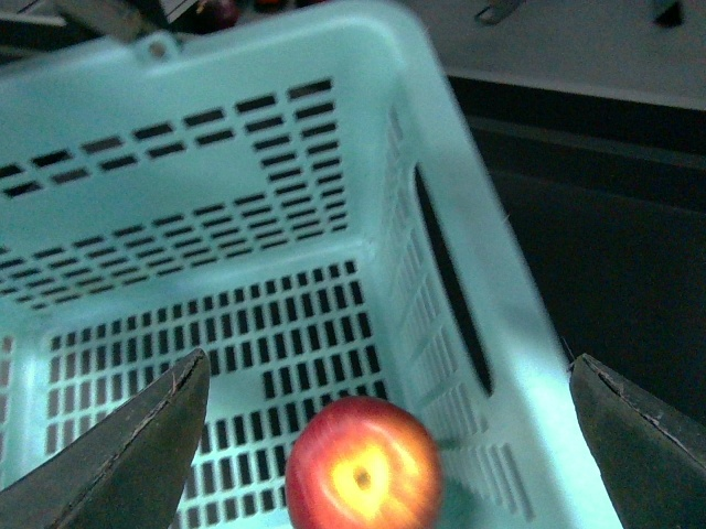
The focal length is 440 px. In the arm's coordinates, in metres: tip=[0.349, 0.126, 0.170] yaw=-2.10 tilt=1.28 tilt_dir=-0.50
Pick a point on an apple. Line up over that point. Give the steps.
Apple: at (364, 468)
Where the gripper would land: (392, 519)
Gap right in the image ≈ -0.012 m
Gap up in the image ≈ 0.022 m
Image right, in the arm's axes = (cos(yaw), sin(yaw)) = (cos(-2.10), sin(-2.10)) = (-0.505, -0.863)
Image up, in the arm's axes = (-sin(yaw), cos(yaw)) = (0.863, -0.505)
Move = gap right × image right + gap up × image up = -0.012 × (-0.505, -0.863) + 0.022 × (0.863, -0.505) = (0.025, -0.001) m
New position = tip + move = (0.349, 0.126) + (0.025, -0.001) = (0.374, 0.125) m
Distance to move = √(0.025² + (-0.001)²) = 0.025 m
Lined up before moving (within 0.02 m)? 0.025 ≥ 0.02, so no
